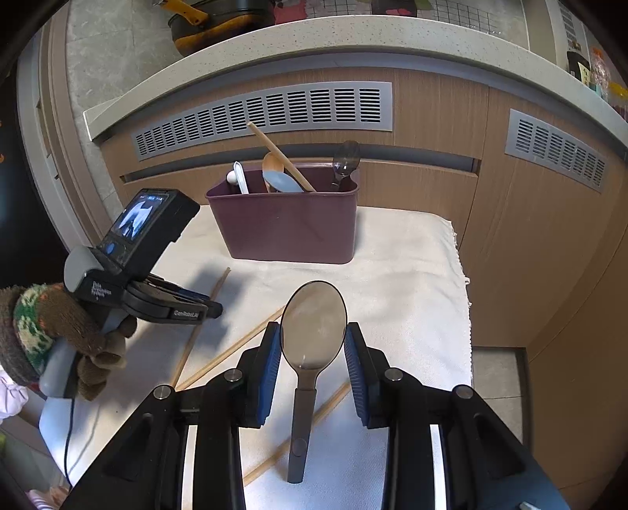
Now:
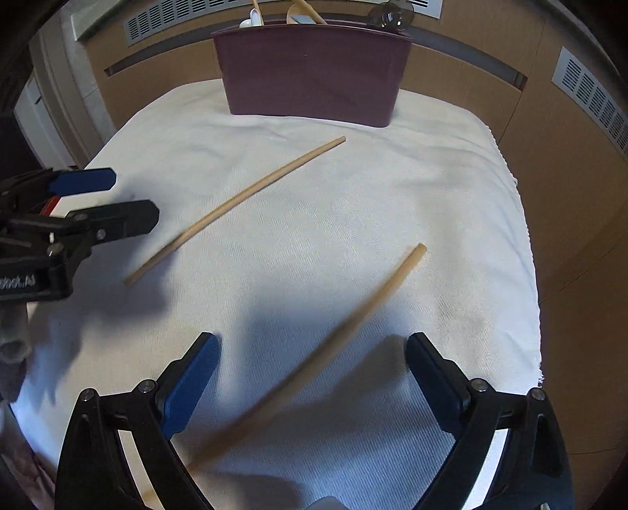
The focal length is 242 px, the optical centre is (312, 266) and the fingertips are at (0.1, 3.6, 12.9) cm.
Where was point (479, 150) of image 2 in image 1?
[428, 266]
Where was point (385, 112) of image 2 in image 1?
[346, 251]
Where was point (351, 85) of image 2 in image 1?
[316, 235]
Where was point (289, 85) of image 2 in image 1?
[271, 239]
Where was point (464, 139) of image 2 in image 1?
[416, 257]
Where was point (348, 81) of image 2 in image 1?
[314, 232]
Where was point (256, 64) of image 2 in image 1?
[244, 223]
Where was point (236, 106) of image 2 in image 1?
[235, 252]
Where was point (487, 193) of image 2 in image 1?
[427, 315]
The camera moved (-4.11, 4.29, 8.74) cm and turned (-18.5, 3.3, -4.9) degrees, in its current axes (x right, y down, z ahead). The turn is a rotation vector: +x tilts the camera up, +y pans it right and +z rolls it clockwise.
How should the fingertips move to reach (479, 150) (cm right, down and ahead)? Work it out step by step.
Same point in image 1: (428, 266)
Lens distortion: too large to triangulate
Depth by eye ≈ 18.8 cm
Right of the camera ≈ 17.5 cm
Down from the camera ≈ -12.3 cm
From the fingertips = (right, down, depth) - fingertips = (17.5, -12.3, 18.8) - (0.1, 3.6, 12.9) = (17.4, -15.9, 5.9) cm
Between the fingers? no
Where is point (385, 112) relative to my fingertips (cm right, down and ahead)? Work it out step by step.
Same point in image 1: (346, 251)
Lens distortion: too large to triangulate
Depth by eye ≈ 19.6 cm
Right of the camera ≈ 7.1 cm
Down from the camera ≈ -15.2 cm
From the fingertips = (right, down, depth) - fingertips = (7.1, -15.2, 19.6) - (0.1, 3.6, 12.9) = (7.0, -18.8, 6.7) cm
Between the fingers? no
